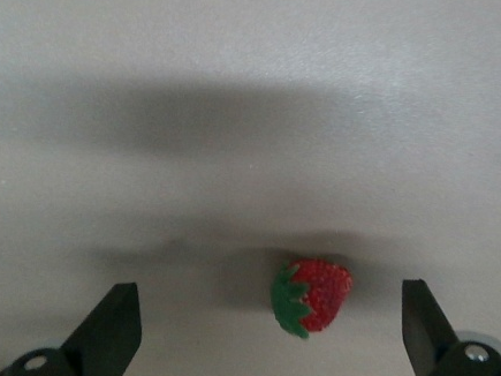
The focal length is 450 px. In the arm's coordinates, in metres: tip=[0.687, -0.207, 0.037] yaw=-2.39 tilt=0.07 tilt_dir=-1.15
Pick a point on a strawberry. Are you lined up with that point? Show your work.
Strawberry: at (310, 290)
Going straight down, the gripper lands at: (274, 252)
Error right in the image ≈ 0.016 m
Error up in the image ≈ -0.009 m
Image right, in the arm's axes = (cos(yaw), sin(yaw)) = (cos(-2.39), sin(-2.39)) = (-0.731, -0.683)
Image up, in the arm's axes = (-sin(yaw), cos(yaw)) = (0.683, -0.731)
Move = error right * image right + error up * image up = 0.016 * (-0.731, -0.683) + (-0.009) * (0.683, -0.731) = (-0.018, -0.004) m
New position = tip + move = (0.687, -0.207) + (-0.018, -0.004) = (0.669, -0.211) m
Length of the move = sqrt((-0.018)^2 + (-0.004)^2) = 0.018 m
Lined up (within 0.02 m)? 0.018 < 0.02, so yes
